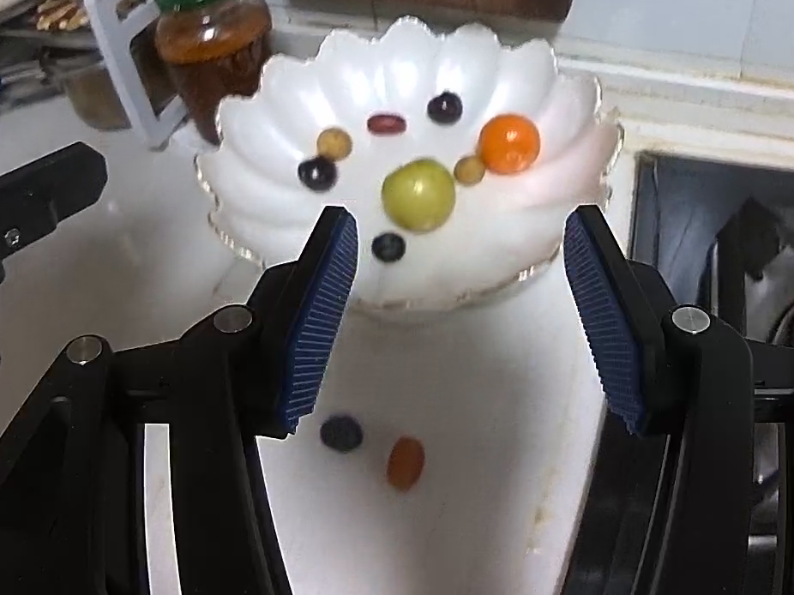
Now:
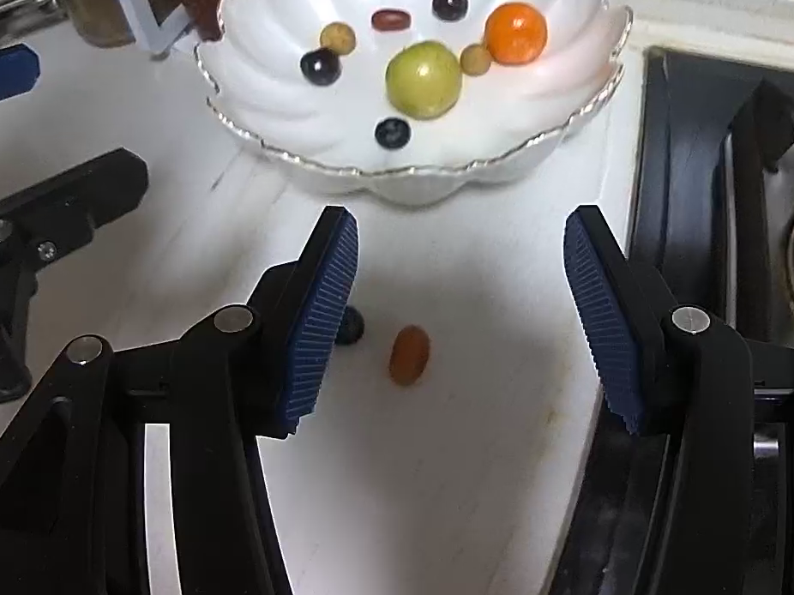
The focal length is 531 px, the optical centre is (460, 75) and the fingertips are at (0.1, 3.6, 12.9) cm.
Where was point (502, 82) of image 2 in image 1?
[496, 191]
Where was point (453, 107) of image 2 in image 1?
[447, 220]
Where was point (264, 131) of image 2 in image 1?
[263, 246]
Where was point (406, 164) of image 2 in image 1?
[402, 288]
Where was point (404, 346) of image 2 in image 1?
[400, 455]
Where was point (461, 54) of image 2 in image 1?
[455, 166]
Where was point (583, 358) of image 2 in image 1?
[569, 459]
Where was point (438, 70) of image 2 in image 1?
[433, 188]
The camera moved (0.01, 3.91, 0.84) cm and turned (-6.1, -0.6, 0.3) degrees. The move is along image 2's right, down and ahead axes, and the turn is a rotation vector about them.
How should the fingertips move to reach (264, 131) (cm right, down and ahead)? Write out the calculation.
In image 1: (263, 246)
Lens distortion: too large to triangulate
Estimated depth ≈ 30.8 cm
Right of the camera ≈ -12.0 cm
Down from the camera ≈ 3.5 cm
From the fingertips = (right, down, depth) - fingertips = (-12.0, 3.5, 30.8) - (0.1, 3.6, 12.9) = (-12.1, -0.1, 17.9) cm
Would the fingertips close on that exact spot? no
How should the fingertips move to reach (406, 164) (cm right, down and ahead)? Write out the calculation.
In image 1: (402, 288)
Lens distortion: too large to triangulate
Estimated depth ≈ 31.6 cm
Right of the camera = (x - centre x) · depth / focal length = (406 - 460) · 31.6 / 531 = -3.2 cm
Down from the camera = (y - centre y) · depth / focal length = (164 - 75) · 31.6 / 531 = 5.3 cm
From the fingertips = (right, down, depth) - fingertips = (-3.2, 5.3, 31.6) - (0.1, 3.6, 12.9) = (-3.3, 1.7, 18.7) cm
Would the fingertips close on that exact spot? no
